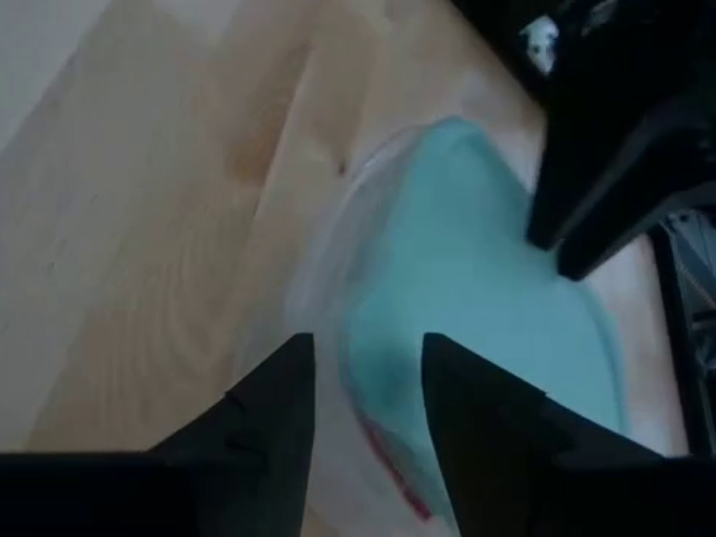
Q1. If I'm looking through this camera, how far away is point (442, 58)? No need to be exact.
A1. Approx. 37 centimeters.

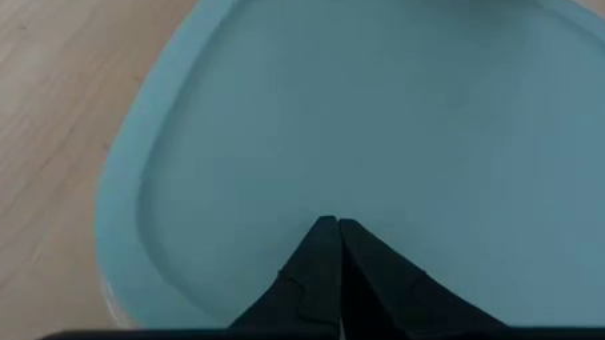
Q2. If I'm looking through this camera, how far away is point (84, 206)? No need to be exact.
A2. Approx. 18 centimeters.

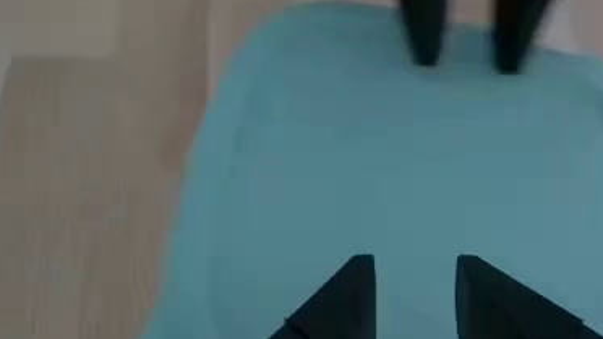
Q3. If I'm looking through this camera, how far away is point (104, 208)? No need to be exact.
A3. Approx. 22 centimeters.

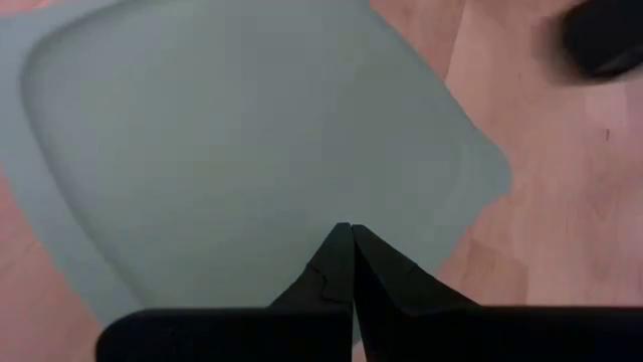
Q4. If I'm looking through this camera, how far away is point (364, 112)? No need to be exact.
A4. Approx. 23 centimeters.

